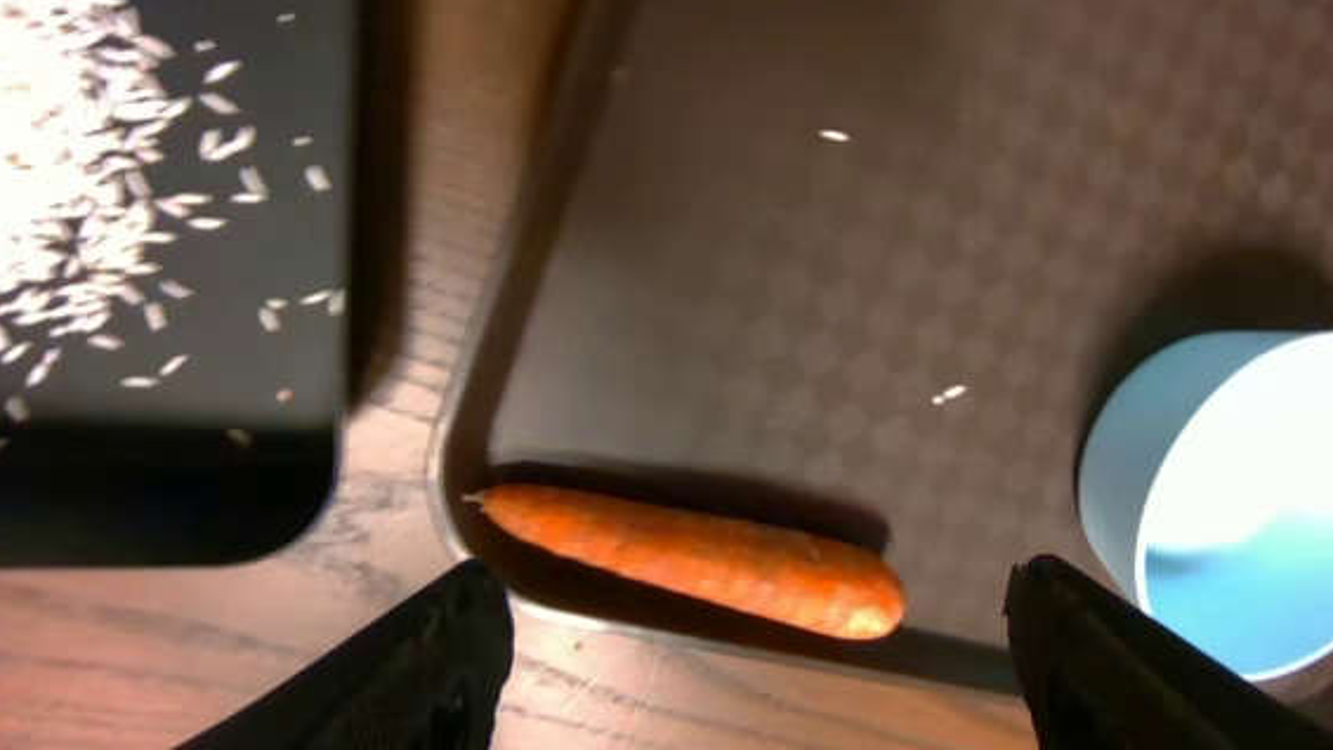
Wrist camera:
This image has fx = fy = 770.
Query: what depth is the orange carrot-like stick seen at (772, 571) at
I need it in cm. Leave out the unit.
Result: 22.4
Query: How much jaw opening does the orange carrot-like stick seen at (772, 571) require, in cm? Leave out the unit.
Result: 2.2
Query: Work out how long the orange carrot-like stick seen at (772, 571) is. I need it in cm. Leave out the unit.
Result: 13.0
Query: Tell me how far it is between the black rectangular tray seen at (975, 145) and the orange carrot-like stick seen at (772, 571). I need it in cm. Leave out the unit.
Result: 14.2
